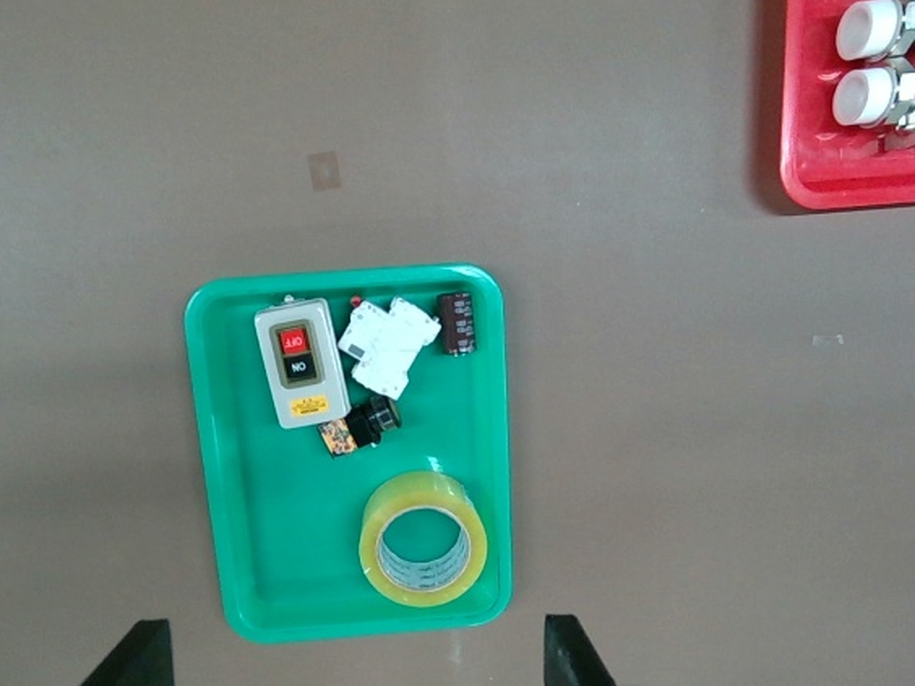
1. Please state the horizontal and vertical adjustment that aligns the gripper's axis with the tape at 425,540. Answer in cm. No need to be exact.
Aligning the claw with the tape at 425,540 in gripper coordinates takes 3 centimeters right and 12 centimeters down.
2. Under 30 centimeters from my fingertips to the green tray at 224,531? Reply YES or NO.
NO.
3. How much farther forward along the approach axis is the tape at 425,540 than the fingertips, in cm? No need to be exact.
The forward distance from the fingertips along the gripper's axis to the tape at 425,540 is 42 centimeters.
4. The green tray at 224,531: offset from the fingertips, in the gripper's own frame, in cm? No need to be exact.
Using the gripper's own axes, the move from the fingertips to the green tray at 224,531 is 15 centimeters left, 9 centimeters down and 38 centimeters forward.
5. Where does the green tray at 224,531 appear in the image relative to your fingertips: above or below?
In the image, the green tray at 224,531 is above the fingertips.
